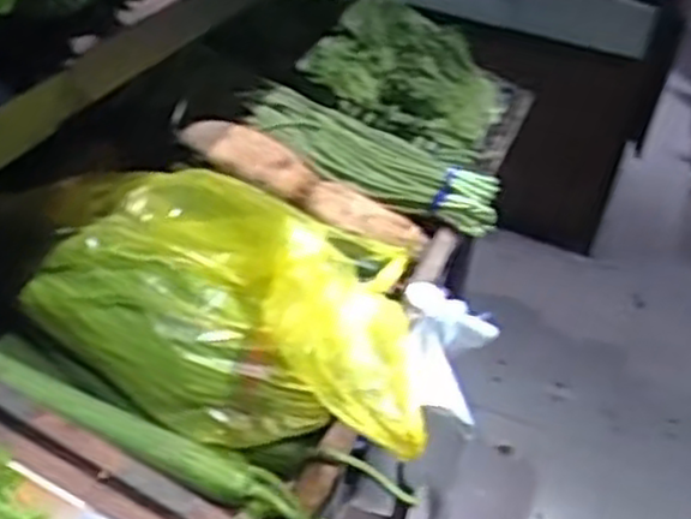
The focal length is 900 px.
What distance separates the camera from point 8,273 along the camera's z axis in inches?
36.28

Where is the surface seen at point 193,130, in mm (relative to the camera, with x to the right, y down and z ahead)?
(-211, -179, 1246)

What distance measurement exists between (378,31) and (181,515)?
95.7 centimetres

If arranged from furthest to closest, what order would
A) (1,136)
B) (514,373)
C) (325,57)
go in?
(514,373)
(325,57)
(1,136)

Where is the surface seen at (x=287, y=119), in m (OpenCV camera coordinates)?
(-0.086, -0.208, 1.337)

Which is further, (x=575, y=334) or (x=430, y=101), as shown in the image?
(x=575, y=334)

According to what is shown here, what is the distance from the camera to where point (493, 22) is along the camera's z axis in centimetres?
234.2

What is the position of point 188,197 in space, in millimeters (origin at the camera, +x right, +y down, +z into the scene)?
(-173, -68, 990)

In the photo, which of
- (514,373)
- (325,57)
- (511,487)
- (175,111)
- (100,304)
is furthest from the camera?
(514,373)

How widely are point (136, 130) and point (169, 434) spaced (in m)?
0.50

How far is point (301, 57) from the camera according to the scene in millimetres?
1429

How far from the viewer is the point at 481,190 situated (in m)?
1.32

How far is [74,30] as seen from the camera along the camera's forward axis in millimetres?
587

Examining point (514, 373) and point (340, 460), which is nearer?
point (340, 460)

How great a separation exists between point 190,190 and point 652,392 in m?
1.60

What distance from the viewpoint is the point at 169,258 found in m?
0.86

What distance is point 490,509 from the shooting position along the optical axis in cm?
190.8

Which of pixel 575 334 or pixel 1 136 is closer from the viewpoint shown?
pixel 1 136

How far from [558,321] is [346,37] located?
117.3 cm

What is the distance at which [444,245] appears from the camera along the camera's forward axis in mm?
1264

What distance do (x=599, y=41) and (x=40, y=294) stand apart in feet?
6.10

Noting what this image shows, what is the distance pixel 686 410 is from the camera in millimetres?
2211

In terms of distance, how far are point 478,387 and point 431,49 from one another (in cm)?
93.0
